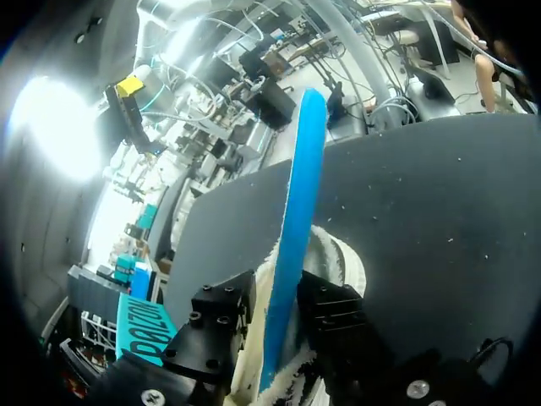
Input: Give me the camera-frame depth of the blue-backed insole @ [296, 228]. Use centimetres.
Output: about 7.1 centimetres
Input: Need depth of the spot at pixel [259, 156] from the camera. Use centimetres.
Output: about 189.4 centimetres
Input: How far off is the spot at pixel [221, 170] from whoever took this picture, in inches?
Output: about 113.9 inches
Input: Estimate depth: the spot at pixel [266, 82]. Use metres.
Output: about 1.774 metres
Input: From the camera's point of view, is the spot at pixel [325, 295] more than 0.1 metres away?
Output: no
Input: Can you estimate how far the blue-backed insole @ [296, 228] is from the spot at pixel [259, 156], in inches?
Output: about 75.6 inches
